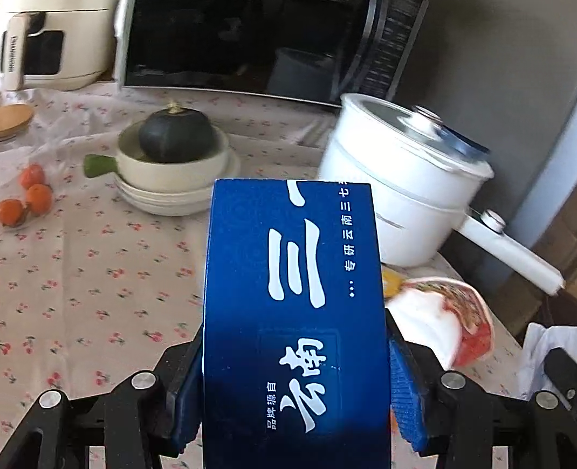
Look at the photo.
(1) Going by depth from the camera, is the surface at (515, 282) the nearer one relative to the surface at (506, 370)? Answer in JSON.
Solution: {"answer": false}
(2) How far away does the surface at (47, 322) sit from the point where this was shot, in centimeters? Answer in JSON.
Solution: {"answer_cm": 24.5}
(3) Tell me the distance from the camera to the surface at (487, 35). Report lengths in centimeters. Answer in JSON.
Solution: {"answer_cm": 48.8}
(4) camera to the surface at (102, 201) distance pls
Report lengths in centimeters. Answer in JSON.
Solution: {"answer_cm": 38.5}
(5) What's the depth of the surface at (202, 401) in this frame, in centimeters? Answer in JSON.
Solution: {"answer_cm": 8.4}
